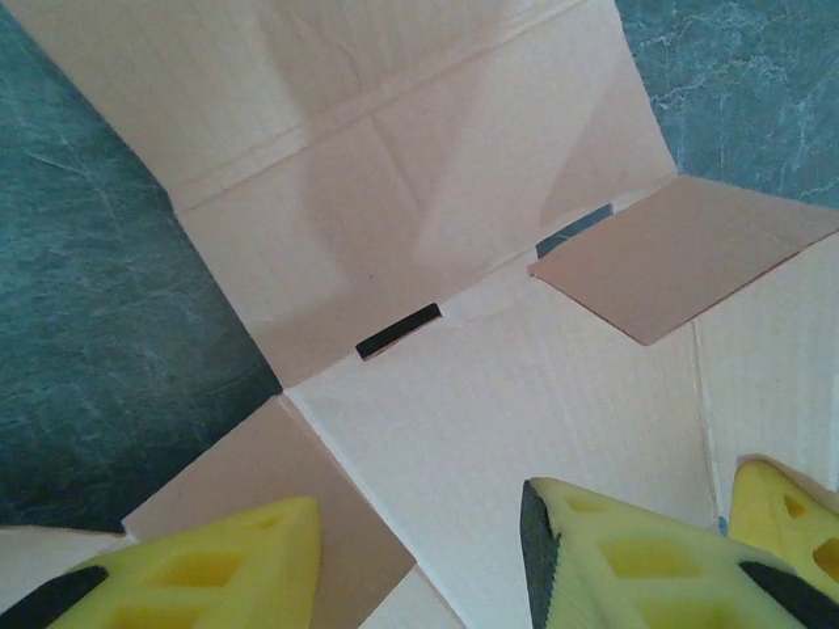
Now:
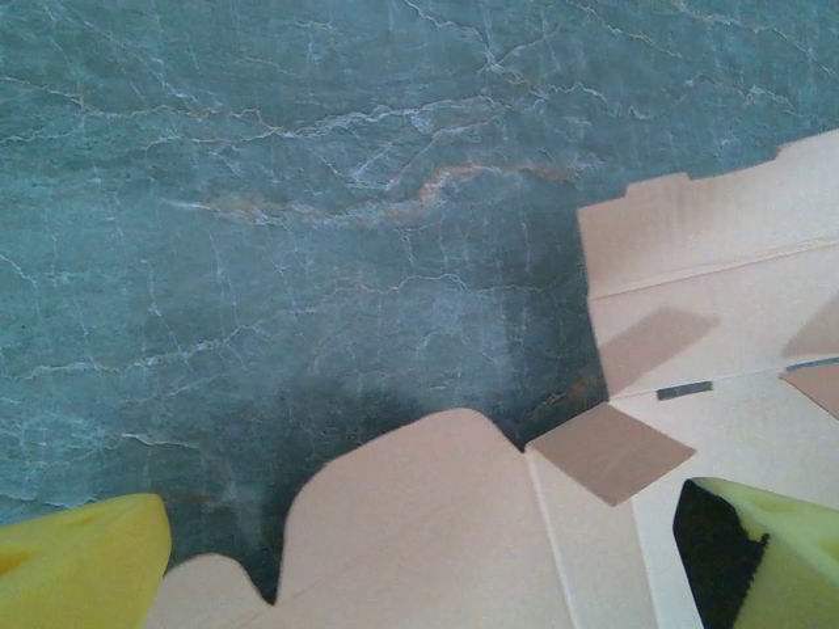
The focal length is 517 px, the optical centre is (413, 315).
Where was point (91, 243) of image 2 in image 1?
out of view
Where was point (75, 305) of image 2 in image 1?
out of view
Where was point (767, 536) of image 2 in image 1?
on the gripper
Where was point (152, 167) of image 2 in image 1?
out of view
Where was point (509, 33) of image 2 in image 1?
out of view
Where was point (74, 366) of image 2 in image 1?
out of view
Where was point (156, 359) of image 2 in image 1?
out of view
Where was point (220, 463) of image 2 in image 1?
out of view
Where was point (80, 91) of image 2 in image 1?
out of view
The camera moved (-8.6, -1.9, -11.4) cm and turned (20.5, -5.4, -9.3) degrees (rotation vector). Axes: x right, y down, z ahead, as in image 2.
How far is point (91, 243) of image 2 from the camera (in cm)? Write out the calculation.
Match in image 1: out of view, so can't triangulate
Depth ≈ 16.5 cm
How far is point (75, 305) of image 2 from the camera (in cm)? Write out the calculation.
Match in image 1: out of view, so can't triangulate
Depth ≈ 16.3 cm
